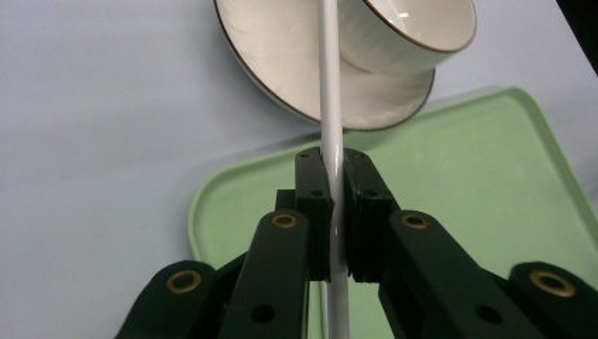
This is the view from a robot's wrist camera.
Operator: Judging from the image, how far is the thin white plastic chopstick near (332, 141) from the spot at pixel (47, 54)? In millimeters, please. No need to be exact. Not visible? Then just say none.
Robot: 176 mm
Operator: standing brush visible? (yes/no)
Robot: no
